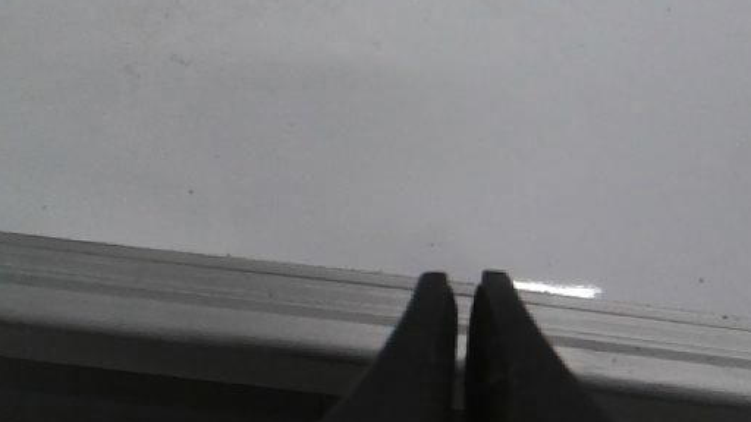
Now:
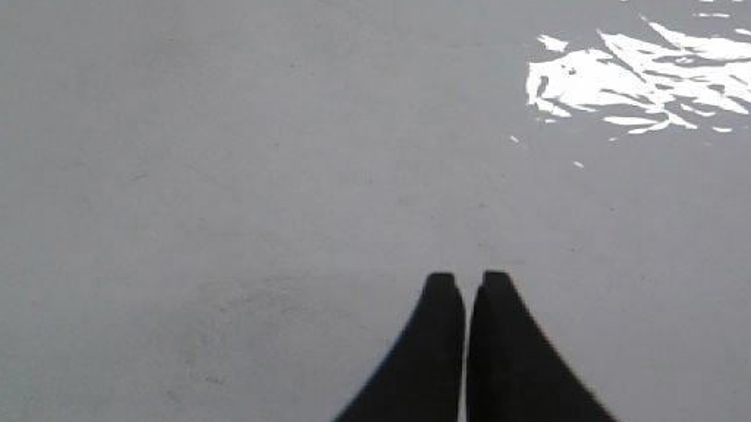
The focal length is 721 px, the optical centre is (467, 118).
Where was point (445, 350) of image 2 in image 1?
on the gripper
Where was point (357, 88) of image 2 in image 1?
out of view
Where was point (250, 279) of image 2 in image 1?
out of view
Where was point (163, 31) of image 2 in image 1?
out of view
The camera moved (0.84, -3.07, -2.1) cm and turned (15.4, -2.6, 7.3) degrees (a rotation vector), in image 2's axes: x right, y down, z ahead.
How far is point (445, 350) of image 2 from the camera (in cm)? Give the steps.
In image 1: it moves with the camera, so can't triangulate
Depth ≈ 8.7 cm
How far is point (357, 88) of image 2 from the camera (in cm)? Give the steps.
In image 1: out of view, so can't triangulate
Depth ≈ 22.1 cm
